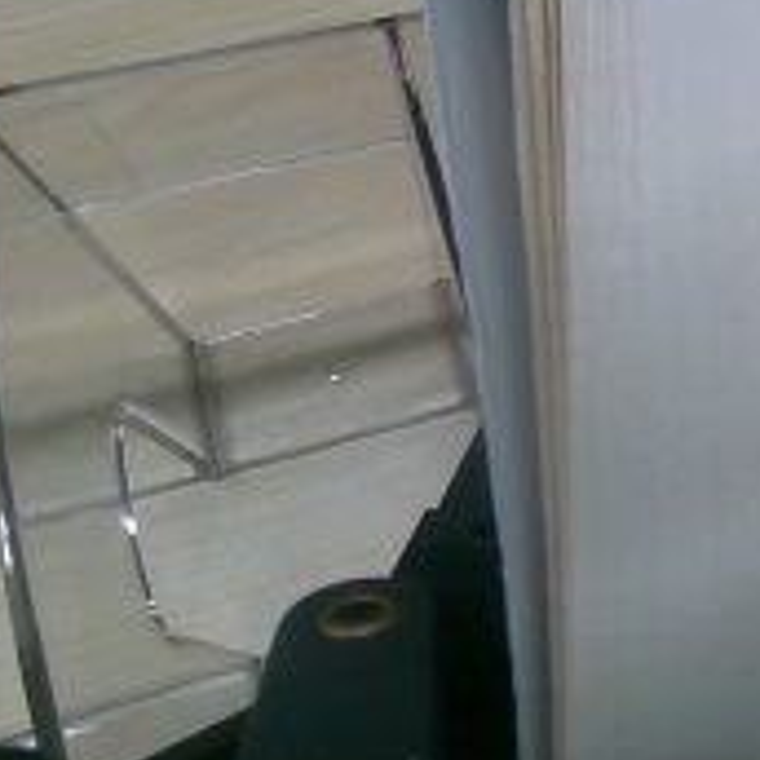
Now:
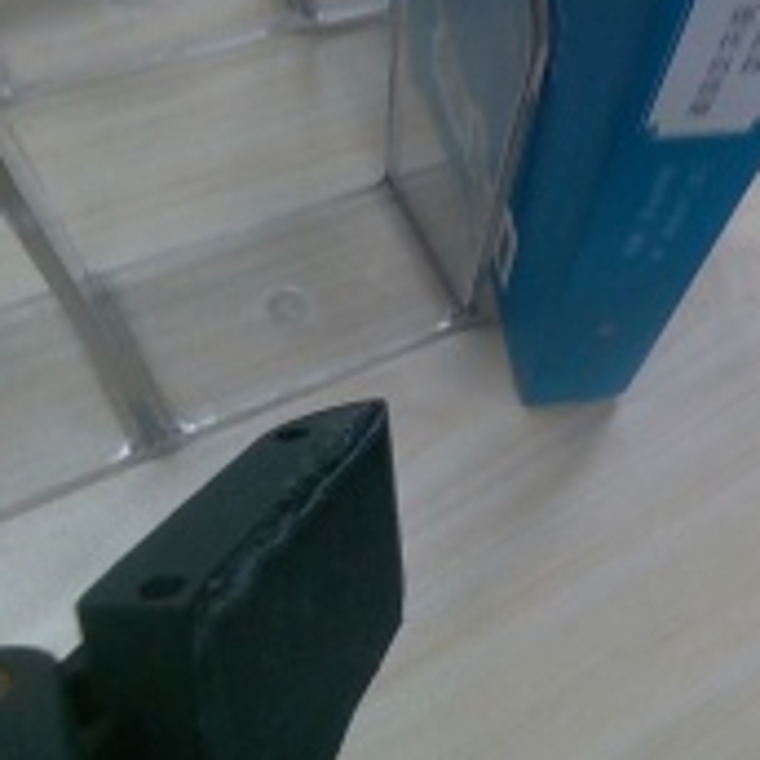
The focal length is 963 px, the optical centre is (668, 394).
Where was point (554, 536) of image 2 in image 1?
out of view
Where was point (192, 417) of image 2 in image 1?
out of view
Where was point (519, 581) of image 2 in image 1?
out of view
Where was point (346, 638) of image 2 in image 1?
on the gripper
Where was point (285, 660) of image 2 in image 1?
on the gripper
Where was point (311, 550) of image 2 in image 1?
on the gripper
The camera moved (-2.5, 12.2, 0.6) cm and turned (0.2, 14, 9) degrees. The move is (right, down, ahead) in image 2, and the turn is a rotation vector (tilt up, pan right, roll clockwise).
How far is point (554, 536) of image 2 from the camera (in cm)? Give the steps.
Same point in image 1: out of view, so can't triangulate
Estimated depth ≈ 24.0 cm
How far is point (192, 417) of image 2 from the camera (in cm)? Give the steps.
Same point in image 1: out of view, so can't triangulate
Estimated depth ≈ 22.3 cm
